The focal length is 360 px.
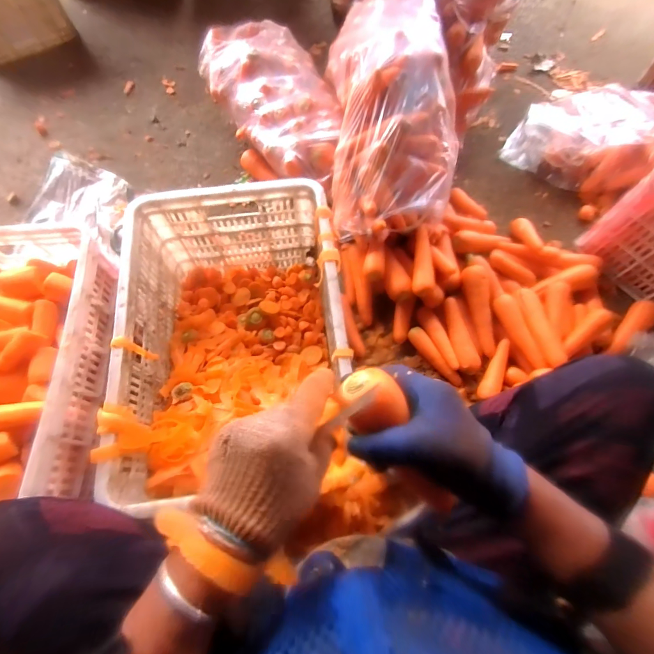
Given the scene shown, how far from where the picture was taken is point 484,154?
105.3 cm

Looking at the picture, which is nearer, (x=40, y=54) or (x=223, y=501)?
(x=223, y=501)

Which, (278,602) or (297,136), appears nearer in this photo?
(278,602)

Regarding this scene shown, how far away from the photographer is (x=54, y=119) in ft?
3.758

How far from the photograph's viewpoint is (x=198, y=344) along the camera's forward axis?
72.3 centimetres

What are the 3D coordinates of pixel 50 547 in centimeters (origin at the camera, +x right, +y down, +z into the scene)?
(-26.8, 21.4, 35.1)

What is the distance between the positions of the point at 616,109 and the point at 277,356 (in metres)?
1.052

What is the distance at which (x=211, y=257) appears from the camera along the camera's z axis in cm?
80.3

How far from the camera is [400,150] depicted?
30.23 inches

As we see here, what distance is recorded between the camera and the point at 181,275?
0.791 meters

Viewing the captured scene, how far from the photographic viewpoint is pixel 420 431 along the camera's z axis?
0.959ft

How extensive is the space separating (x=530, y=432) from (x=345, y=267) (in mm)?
578

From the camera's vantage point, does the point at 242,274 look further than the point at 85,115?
No

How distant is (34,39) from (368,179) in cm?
131.9

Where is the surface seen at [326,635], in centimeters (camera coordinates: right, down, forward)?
(0.0, 19.0, 22.3)

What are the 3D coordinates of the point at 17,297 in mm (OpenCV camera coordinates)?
(-547, -53, 641)

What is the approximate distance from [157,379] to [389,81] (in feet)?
2.460

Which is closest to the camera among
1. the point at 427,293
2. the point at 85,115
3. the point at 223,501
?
the point at 223,501

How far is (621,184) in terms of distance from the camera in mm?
926

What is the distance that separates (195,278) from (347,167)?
41.8 cm

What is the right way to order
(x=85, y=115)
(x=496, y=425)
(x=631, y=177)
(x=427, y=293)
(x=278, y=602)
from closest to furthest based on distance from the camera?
(x=278, y=602)
(x=496, y=425)
(x=427, y=293)
(x=631, y=177)
(x=85, y=115)

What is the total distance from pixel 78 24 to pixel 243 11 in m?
0.589

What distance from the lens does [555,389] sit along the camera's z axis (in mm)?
452
